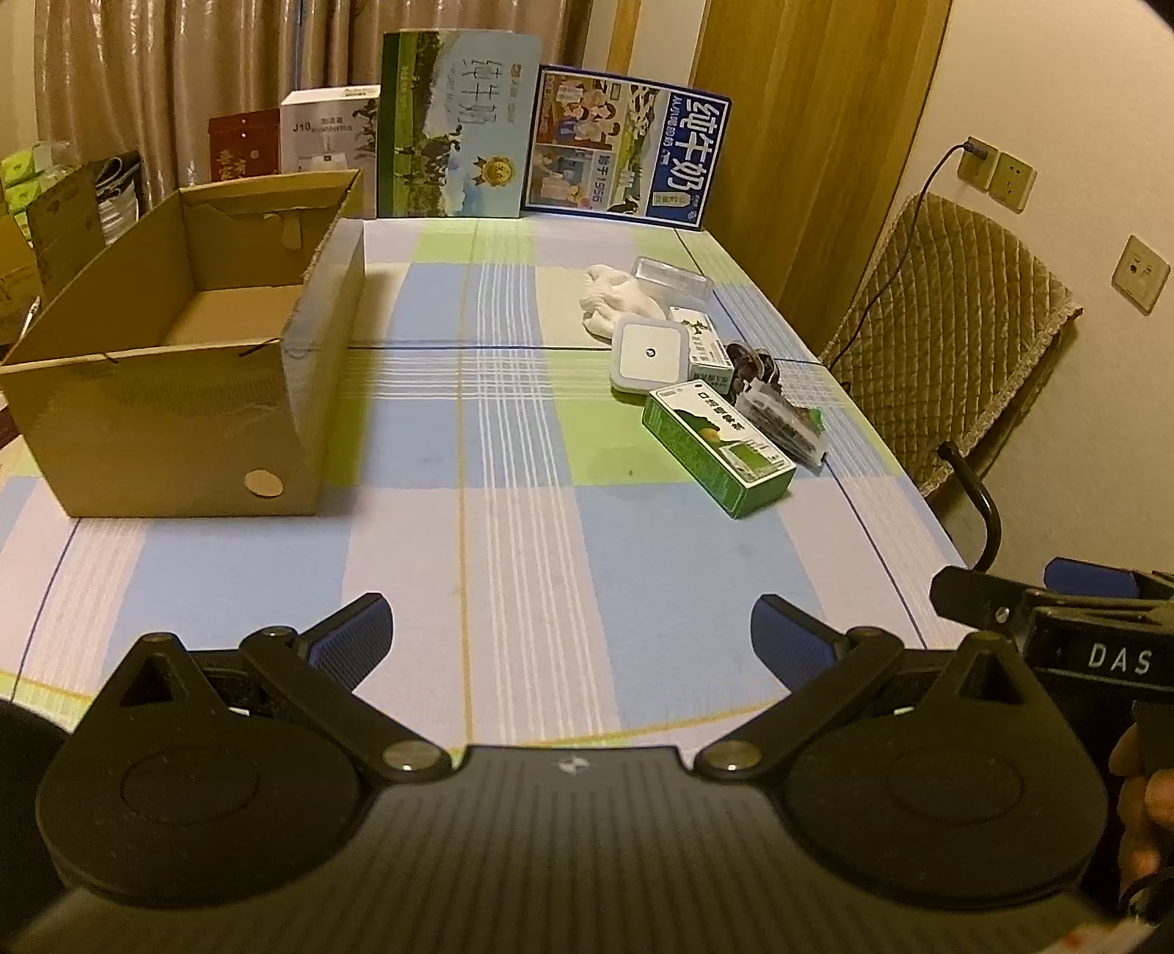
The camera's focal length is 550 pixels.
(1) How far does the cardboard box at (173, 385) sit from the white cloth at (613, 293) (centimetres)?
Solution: approx. 38 cm
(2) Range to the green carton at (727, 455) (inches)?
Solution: approx. 15 in
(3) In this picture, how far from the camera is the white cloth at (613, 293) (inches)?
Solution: approx. 20 in
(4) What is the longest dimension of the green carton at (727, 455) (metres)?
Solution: approx. 0.12 m
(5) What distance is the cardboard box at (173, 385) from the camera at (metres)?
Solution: approx. 0.23 m
